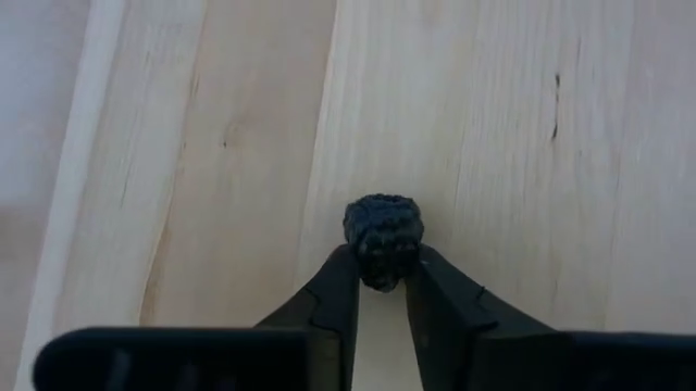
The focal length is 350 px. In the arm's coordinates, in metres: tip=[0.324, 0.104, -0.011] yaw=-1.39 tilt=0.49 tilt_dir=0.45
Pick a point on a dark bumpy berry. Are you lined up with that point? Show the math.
Dark bumpy berry: at (383, 230)
Where the gripper would land: (383, 260)
Error right in the image: about 0.001 m
Error up in the image: about 0.008 m
Image right, in the arm's axes = (cos(yaw), sin(yaw)) = (cos(-1.39), sin(-1.39)) = (0.180, -0.984)
Image up, in the arm's axes = (-sin(yaw), cos(yaw)) = (0.984, 0.180)
Move = error right * image right + error up * image up = 0.001 * (0.180, -0.984) + 0.008 * (0.984, 0.180) = (0.008, 0.000) m
New position = tip + move = (0.324, 0.104) + (0.008, 0.000) = (0.332, 0.104) m
Length of the move = sqrt(0.008^2 + 0.000^2) = 0.008 m
Lined up (within 0.02 m)? 0.008 < 0.02, so yes
